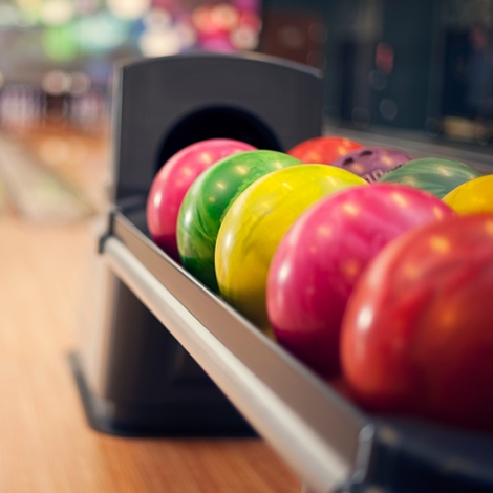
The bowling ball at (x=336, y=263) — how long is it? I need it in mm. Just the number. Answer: 215
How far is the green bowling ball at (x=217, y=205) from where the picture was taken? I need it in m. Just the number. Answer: 1.666
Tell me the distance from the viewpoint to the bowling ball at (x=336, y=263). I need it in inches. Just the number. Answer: 51.9
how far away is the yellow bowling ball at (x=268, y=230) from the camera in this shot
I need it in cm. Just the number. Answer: 148.8
